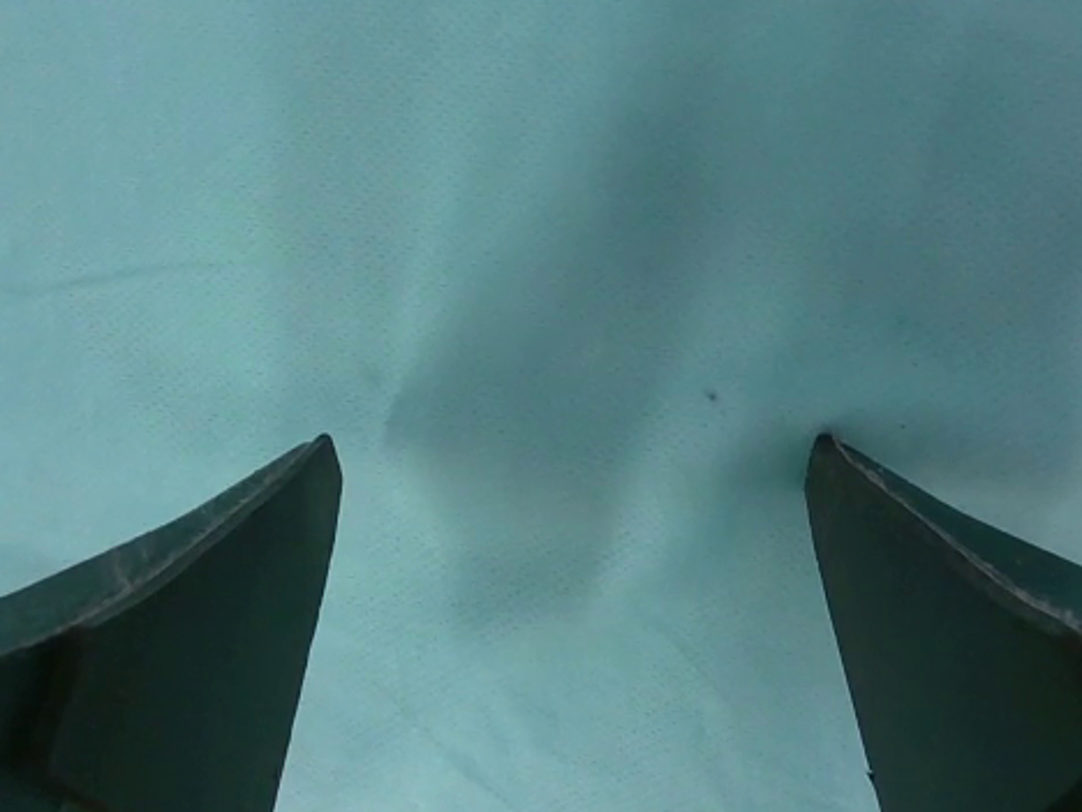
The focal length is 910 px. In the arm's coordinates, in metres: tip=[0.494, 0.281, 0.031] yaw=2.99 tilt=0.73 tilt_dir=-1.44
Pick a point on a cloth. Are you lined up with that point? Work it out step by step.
Cloth: at (588, 84)
Where the gripper would land if lowered vertically: (591, 442)
Offset right in the picture: about 0.001 m
Offset up in the picture: about 0.062 m
Picture right, in the arm's axes = (cos(yaw), sin(yaw)) = (cos(2.99), sin(2.99)) = (-0.989, 0.151)
Picture up, in the arm's axes = (-sin(yaw), cos(yaw)) = (-0.151, -0.989)
Move = offset right * picture right + offset up * picture up = 0.001 * (-0.989, 0.151) + 0.062 * (-0.151, -0.989) = (-0.010, -0.061) m
New position = tip + move = (0.494, 0.281) + (-0.010, -0.061) = (0.484, 0.220) m
Distance to move = sqrt((-0.010)^2 + (-0.061)^2) = 0.062 m
Lined up (within 0.02 m)? 0.062 >= 0.02, so no
